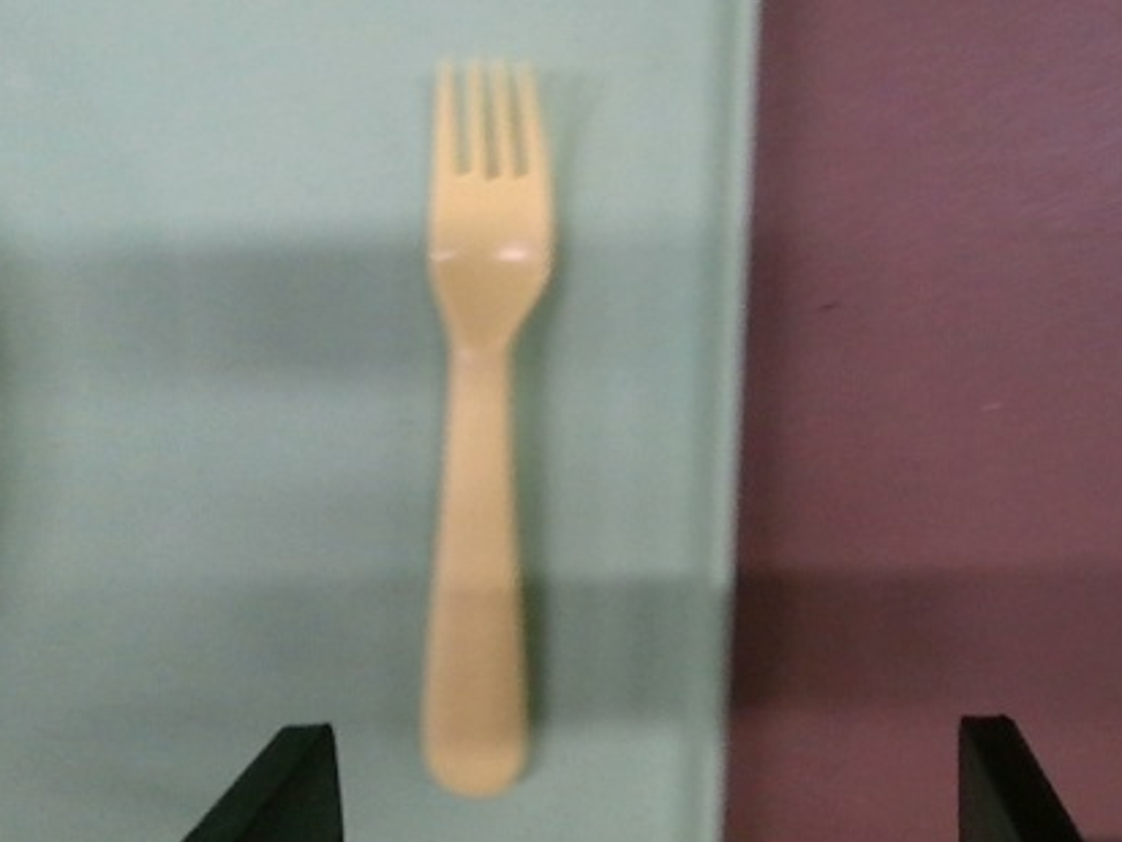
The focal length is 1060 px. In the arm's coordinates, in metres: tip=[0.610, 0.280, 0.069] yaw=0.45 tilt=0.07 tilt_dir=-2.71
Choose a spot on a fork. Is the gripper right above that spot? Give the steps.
Fork: pixel (486, 431)
Going straight down, the gripper lands at: (688, 596)
Gap right in the image ~ -0.043 m
Gap up in the image ~ 0.036 m
Image right, in the arm's axes = (cos(yaw), sin(yaw)) = (cos(0.45), sin(0.45)) = (0.900, 0.435)
Image up, in the arm's axes = (-sin(yaw), cos(yaw)) = (-0.435, 0.900)
Move = gap right * image right + gap up * image up = -0.043 * (0.900, 0.435) + 0.036 * (-0.435, 0.900) = (-0.054, 0.014) m
Goal = tip + move = (0.610, 0.280) + (-0.054, 0.014) = (0.556, 0.294) m
Length of the move = sqrt((-0.054)**2 + 0.014**2) = 0.056 m
Lined up (within 0.02 m)? 0.056 >= 0.02, so no
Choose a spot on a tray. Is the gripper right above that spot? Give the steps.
Tray: pixel (167, 104)
Going straight down, the gripper lands at: (688, 596)
Gap right in the image ~ -0.109 m
Gap up in the image ~ 0.106 m
Image right, in the arm's axes = (cos(yaw), sin(yaw)) = (cos(0.45), sin(0.45)) = (0.900, 0.435)
Image up, in the arm's axes = (-sin(yaw), cos(yaw)) = (-0.435, 0.900)
Move = gap right * image right + gap up * image up = -0.109 * (0.900, 0.435) + 0.106 * (-0.435, 0.900) = (-0.144, 0.048) m
Goal = tip + move = (0.610, 0.280) + (-0.144, 0.048) = (0.466, 0.328) m
Length of the move = sqrt((-0.144)**2 + 0.048**2) = 0.152 m
Lined up (within 0.02 m)? 0.152 >= 0.02, so no
